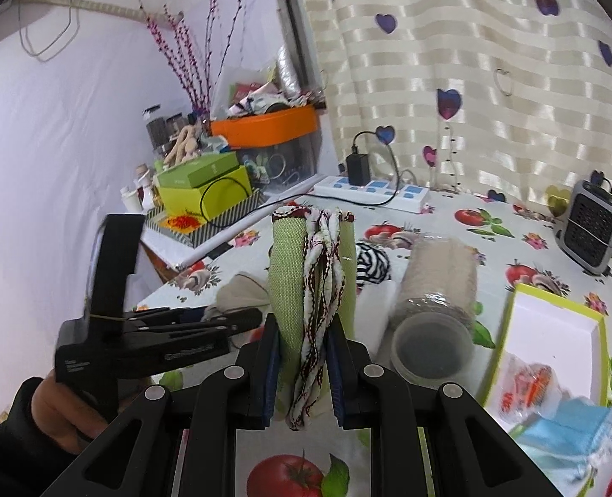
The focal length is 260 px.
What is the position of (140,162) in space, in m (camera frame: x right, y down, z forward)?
(-0.701, -0.371, 0.907)

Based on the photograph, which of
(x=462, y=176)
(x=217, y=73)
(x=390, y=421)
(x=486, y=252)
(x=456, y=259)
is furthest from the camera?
(x=217, y=73)

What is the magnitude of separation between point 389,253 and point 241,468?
13.36 inches

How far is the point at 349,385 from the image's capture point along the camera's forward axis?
2.82 inches

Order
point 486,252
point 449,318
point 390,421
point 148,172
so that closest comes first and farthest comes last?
point 390,421 → point 449,318 → point 486,252 → point 148,172

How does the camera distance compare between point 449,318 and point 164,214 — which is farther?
point 164,214

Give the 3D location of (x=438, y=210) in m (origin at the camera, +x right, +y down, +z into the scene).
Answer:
(0.261, -0.076, 0.466)

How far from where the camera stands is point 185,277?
16.84 inches

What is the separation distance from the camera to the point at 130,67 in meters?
0.71

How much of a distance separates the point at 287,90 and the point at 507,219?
61.5 centimetres

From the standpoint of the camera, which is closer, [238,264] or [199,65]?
[238,264]

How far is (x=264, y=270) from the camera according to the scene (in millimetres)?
403

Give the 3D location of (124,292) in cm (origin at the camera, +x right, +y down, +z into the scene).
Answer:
(-10.9, 2.6, 12.7)

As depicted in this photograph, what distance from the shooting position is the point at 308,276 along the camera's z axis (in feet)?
0.34

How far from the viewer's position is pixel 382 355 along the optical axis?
0.780ft

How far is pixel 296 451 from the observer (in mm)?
174

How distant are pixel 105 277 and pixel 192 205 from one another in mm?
501

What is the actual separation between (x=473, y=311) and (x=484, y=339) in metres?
0.06

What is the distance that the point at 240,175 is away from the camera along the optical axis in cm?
60.8

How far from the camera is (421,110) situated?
18.12 inches

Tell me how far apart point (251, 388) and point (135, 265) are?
0.11 meters

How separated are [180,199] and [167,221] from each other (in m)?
0.11

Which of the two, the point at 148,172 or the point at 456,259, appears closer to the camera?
the point at 456,259
